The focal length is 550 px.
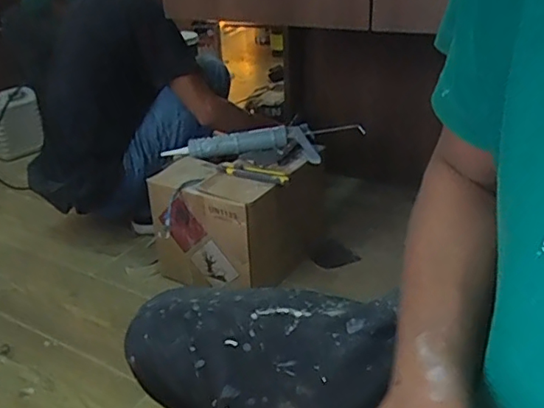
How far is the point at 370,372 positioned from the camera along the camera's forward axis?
0.56 m

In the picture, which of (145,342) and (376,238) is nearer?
(145,342)

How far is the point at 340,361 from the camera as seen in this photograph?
0.57 m

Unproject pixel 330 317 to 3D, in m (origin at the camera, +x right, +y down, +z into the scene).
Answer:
(0.064, 0.123, 0.598)

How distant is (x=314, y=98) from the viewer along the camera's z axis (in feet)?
5.00

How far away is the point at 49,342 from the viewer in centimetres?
112.5

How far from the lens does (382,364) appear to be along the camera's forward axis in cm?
55.9

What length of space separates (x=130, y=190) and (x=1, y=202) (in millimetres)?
563

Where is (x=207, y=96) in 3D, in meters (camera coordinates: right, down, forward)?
(-0.155, -0.257, 1.316)

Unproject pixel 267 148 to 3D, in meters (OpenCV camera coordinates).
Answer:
(-0.011, -0.129, 1.277)

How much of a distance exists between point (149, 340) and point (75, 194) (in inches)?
32.05

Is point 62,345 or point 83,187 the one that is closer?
point 62,345

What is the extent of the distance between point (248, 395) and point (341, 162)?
1069 millimetres

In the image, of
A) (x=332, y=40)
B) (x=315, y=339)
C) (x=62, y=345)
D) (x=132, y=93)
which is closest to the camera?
(x=315, y=339)

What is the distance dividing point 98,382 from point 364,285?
0.59 m

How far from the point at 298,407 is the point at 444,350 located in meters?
0.27

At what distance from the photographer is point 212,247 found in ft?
3.84

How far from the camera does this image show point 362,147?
1.56 m

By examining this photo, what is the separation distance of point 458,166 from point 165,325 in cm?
37.6

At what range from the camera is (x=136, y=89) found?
4.290 feet

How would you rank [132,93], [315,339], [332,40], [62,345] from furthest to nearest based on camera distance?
[332,40] → [132,93] → [62,345] → [315,339]

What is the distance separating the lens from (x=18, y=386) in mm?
1018

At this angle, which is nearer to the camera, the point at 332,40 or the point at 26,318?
the point at 26,318
